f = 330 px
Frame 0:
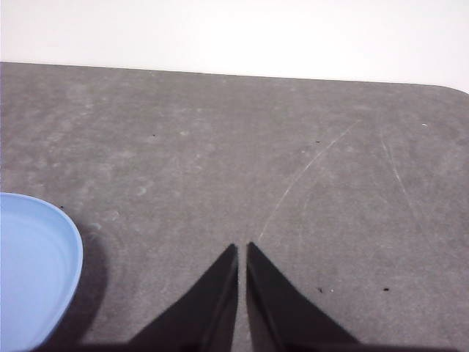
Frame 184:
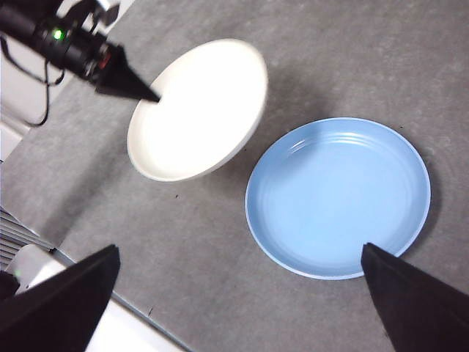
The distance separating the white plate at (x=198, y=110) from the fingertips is 310 mm.
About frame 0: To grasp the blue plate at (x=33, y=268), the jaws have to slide left.
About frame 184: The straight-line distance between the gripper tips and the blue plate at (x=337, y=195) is 284 mm.
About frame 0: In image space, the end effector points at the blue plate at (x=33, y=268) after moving down.
